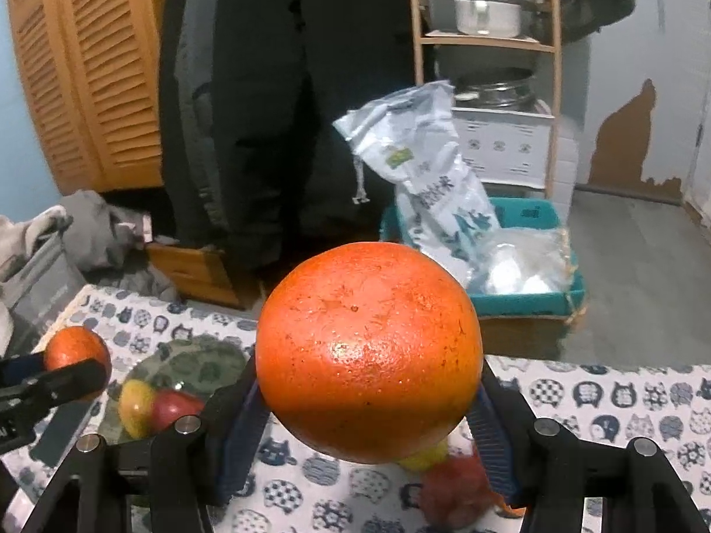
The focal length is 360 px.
[INFO] width of the large orange at [368, 339] in scene: 6.0 cm
[INFO] the large orange at [368, 339] distance from lens: 8.2 cm
